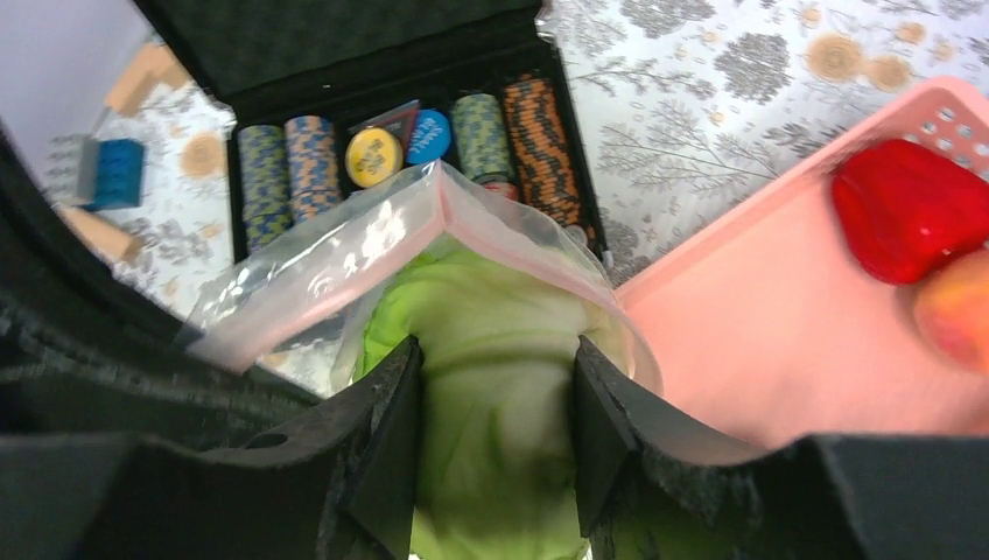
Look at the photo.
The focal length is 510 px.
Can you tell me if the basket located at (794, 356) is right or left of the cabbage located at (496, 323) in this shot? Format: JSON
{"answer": "right"}

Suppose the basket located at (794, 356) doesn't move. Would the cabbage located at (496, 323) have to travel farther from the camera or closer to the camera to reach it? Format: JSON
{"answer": "farther"}

